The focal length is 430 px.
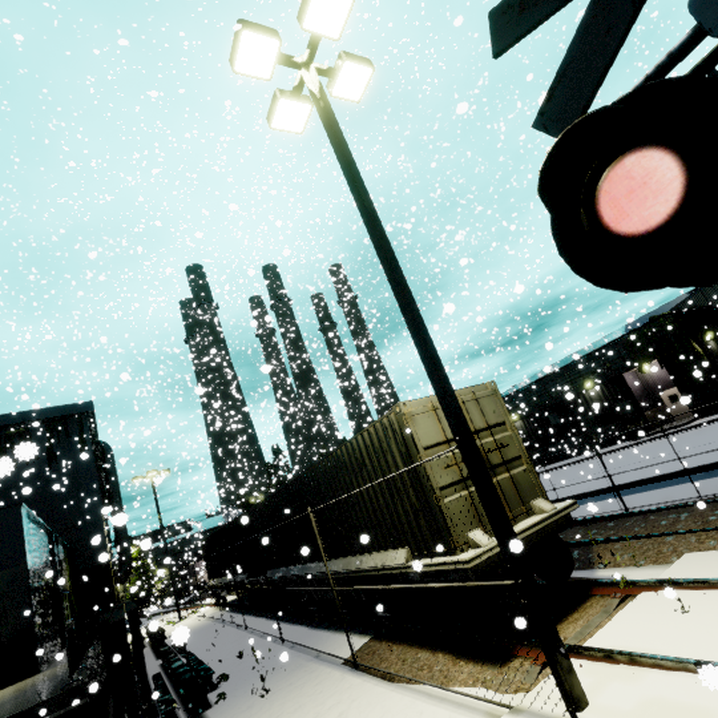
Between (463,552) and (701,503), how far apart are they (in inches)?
240

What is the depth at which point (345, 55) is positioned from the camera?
7462 millimetres

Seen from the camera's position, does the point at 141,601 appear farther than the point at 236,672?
Yes

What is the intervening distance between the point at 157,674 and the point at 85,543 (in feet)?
62.3

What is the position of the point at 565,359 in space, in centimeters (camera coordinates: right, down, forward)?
(2273, 13, 4618)

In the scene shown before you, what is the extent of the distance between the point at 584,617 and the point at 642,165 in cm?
742

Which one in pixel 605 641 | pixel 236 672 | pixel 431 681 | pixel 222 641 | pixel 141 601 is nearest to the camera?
pixel 605 641

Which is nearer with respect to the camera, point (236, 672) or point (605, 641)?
point (605, 641)

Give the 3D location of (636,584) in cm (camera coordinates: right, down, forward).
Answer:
(444, 361, 661)

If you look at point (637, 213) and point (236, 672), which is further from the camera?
point (236, 672)

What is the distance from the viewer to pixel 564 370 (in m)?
38.9

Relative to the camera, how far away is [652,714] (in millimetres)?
3876

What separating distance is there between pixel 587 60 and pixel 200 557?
7724 cm

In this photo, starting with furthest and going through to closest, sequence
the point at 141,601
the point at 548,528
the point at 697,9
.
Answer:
the point at 141,601 → the point at 548,528 → the point at 697,9

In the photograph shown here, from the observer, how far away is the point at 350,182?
657cm

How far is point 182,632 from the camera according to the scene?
411 centimetres

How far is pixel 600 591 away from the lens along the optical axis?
23.3 ft

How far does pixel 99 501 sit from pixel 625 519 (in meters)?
30.1

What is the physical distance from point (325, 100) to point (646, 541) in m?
10.3

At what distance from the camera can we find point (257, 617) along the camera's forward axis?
1728cm

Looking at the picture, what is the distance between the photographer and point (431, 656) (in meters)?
7.21

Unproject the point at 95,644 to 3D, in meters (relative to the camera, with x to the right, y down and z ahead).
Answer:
(-9.43, 10.23, 15.17)

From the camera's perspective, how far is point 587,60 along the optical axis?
2085 mm
